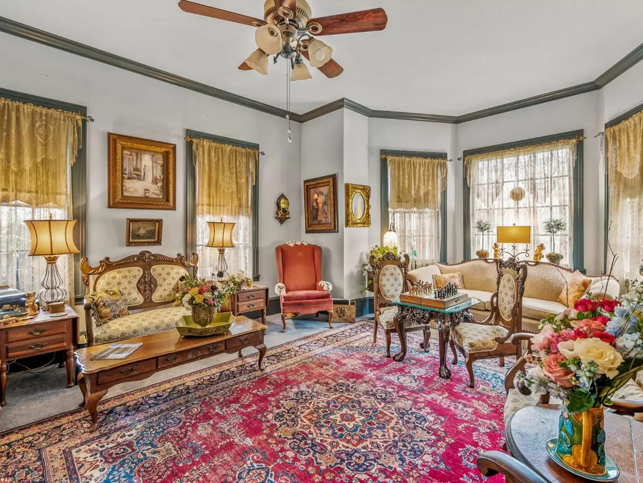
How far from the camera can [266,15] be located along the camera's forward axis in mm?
2437

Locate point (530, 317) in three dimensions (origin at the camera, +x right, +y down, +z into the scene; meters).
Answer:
(2.82, 1.02, 4.20)

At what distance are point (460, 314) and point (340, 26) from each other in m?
2.88

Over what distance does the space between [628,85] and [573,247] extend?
2234mm

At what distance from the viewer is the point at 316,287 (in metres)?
5.43

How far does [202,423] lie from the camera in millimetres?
2484

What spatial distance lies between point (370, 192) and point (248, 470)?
15.0 feet

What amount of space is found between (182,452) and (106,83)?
13.8 feet

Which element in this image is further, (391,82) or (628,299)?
(391,82)

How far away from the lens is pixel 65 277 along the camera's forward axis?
378 centimetres

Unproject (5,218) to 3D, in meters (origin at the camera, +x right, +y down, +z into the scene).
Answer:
(-3.24, -0.24, 3.48)

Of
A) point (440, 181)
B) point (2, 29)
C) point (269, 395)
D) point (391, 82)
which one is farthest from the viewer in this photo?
point (440, 181)

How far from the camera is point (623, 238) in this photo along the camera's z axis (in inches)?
153

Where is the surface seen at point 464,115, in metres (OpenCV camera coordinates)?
(2.67, -2.33, 5.85)

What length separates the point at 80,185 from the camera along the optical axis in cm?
391

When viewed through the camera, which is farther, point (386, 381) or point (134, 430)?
point (386, 381)

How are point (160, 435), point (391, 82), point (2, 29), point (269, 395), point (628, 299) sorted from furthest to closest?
point (391, 82), point (2, 29), point (269, 395), point (160, 435), point (628, 299)

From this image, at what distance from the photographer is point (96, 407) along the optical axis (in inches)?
99.1

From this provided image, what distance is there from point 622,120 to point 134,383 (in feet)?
21.0

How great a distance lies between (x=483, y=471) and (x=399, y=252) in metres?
4.75

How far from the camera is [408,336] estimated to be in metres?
4.52

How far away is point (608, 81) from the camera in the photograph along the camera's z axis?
4225mm

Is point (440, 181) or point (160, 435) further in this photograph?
point (440, 181)
